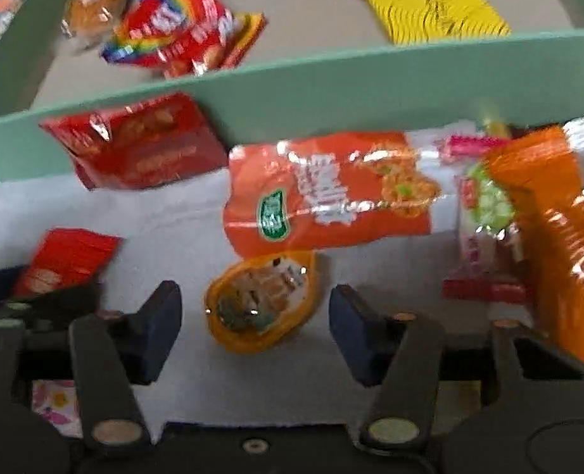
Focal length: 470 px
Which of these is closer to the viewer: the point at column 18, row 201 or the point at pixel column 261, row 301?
the point at pixel column 261, row 301
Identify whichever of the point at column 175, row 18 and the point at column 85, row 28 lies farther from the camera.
the point at column 85, row 28
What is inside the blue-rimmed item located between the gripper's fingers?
The item between the gripper's fingers has an orange rim rather than a blue one, and its contents cannot be clearly identified.
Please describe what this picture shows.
A dark two-fingered gripper is positioned above a pale grey surface scattered with colourful packets and a small orange-edged item, with a green-edged container holding more packets behind them.
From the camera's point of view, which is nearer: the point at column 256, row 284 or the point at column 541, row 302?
the point at column 541, row 302
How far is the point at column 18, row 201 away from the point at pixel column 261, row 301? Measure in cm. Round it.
19 cm
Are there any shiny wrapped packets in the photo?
Yes, several shiny wrapped packets are visible.
